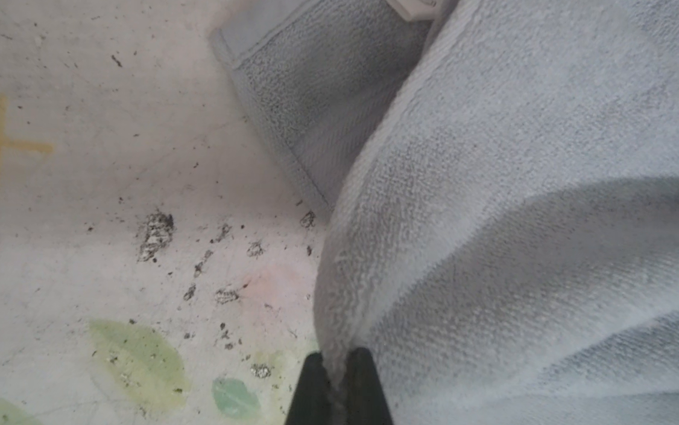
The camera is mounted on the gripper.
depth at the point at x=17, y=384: 15.4 cm
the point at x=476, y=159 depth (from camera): 12.0 cm
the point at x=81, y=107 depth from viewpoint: 13.9 cm
